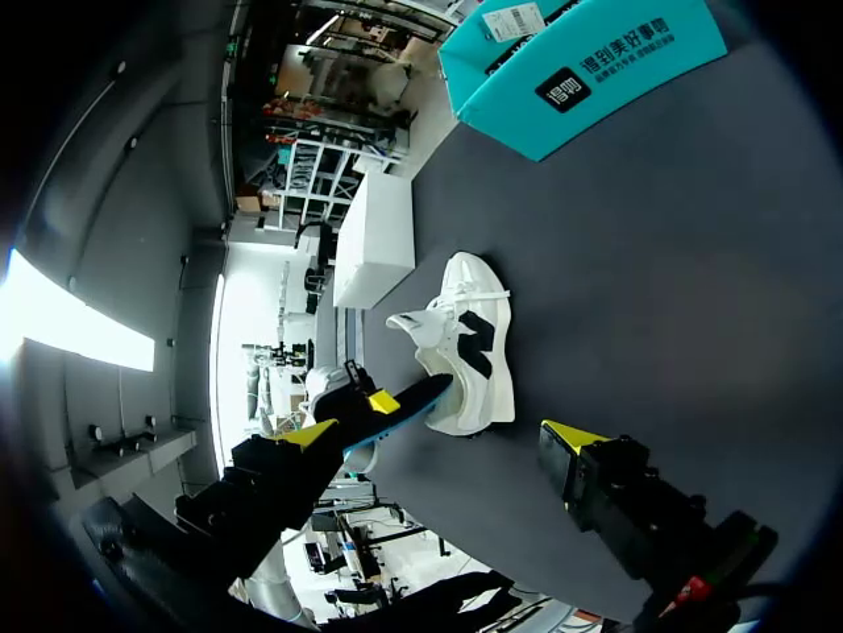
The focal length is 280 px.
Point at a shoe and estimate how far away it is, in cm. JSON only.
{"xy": [457, 335], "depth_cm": 37.9}
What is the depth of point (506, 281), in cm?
41.9
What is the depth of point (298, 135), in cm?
241.1
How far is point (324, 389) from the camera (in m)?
0.462
